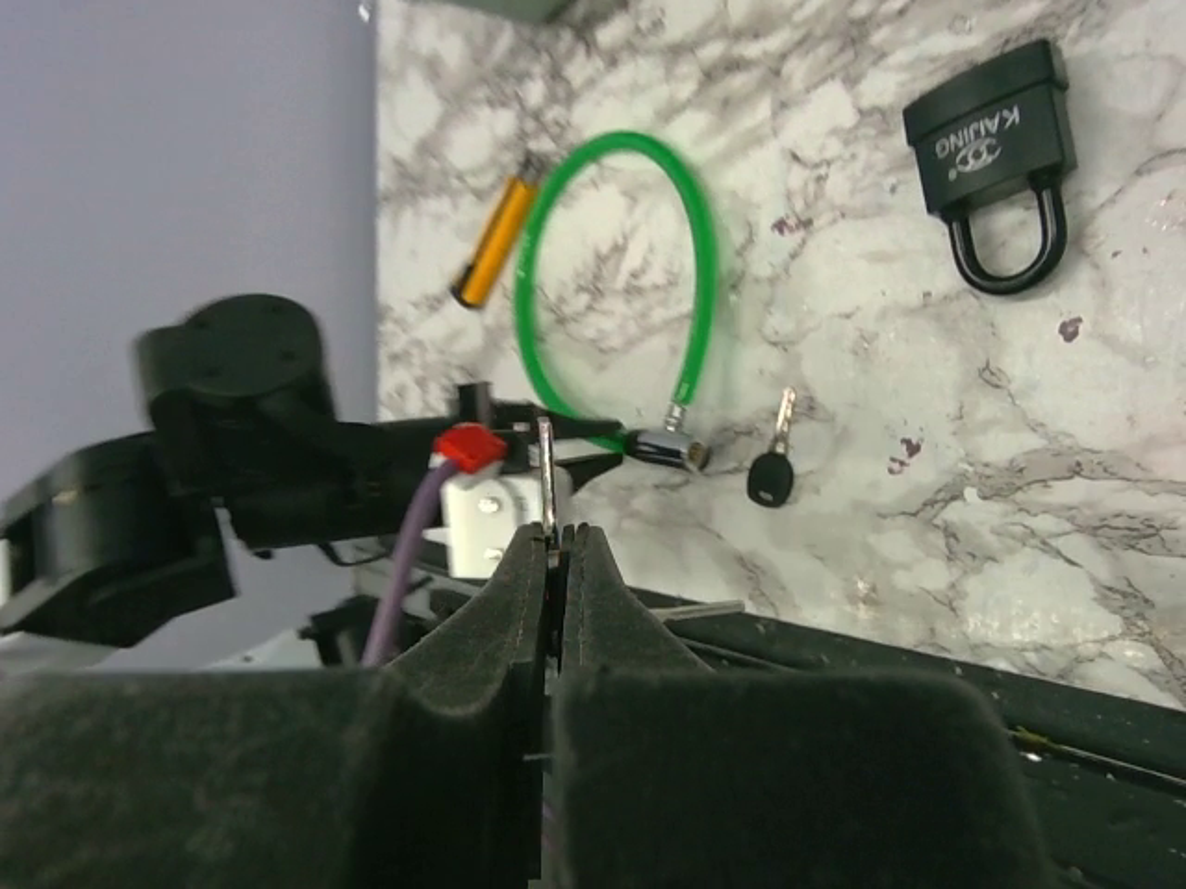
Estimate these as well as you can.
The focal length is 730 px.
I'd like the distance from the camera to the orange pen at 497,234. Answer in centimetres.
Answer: Roughly 56.3cm
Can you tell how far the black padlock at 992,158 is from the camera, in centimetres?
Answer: Roughly 27.7cm
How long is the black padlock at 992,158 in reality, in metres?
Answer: Roughly 0.088m
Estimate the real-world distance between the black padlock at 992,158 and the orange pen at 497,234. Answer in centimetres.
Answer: Roughly 37.2cm
